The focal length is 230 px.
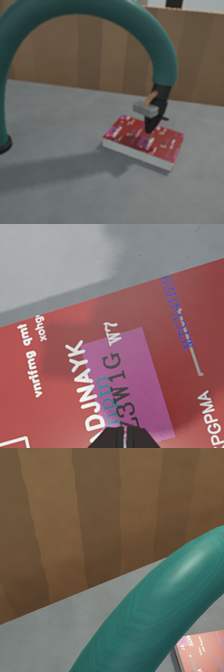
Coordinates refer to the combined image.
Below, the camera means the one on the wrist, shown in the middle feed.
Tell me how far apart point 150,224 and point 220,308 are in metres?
0.079

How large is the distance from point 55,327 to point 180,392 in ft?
0.214

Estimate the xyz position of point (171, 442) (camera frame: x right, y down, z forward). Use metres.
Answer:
(0.026, 0.046, 0.100)

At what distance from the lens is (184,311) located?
105mm

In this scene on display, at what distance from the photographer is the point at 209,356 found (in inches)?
4.00

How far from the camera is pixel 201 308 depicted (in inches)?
4.11

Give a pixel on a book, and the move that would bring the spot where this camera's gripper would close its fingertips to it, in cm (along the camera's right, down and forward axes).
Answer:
(138,364), offset (0.8, -2.4, 2.8)

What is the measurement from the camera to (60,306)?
15.2 cm

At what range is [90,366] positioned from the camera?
4.27 inches

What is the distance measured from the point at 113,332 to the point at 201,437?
0.195 ft

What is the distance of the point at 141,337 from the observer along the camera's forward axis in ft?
0.350

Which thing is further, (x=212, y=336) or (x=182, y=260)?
(x=182, y=260)

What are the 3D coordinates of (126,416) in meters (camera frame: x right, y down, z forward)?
(0.006, 0.036, 0.104)

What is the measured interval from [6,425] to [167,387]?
7.6 centimetres

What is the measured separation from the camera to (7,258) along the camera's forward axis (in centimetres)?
16.1

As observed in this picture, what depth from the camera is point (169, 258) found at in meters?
0.146
